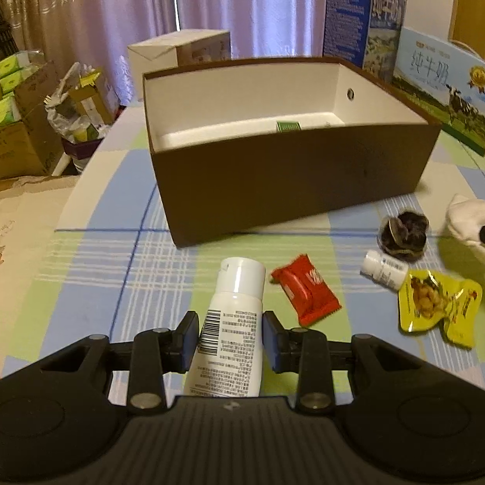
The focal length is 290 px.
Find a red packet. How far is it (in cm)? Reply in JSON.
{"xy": [311, 298], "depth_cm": 24.3}
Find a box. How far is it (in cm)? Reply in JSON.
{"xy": [227, 171], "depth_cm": 24.5}
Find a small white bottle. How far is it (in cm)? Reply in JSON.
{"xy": [227, 363], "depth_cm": 13.1}
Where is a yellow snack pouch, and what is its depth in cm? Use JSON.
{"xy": [430, 298], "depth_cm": 23.7}
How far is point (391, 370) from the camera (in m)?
0.076
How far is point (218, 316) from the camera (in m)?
0.143
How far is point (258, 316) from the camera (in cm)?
14.5
